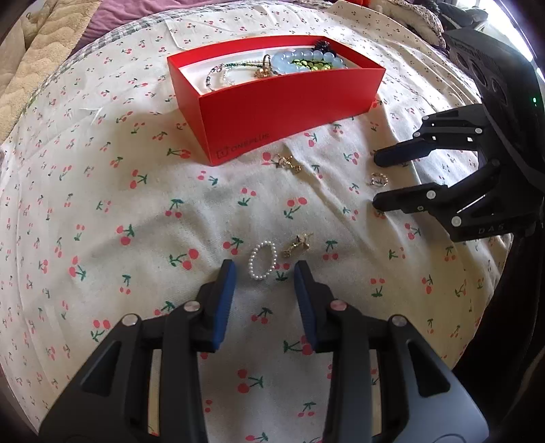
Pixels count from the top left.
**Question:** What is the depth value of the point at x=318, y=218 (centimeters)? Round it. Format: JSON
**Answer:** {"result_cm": 13}

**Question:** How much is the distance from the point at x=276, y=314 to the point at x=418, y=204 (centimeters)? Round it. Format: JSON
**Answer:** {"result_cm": 11}

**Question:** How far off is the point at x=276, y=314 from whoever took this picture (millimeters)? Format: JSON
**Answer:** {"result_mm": 105}

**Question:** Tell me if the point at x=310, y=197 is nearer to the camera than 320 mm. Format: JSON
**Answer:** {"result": true}

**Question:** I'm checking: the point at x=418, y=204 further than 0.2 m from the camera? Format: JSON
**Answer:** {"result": false}

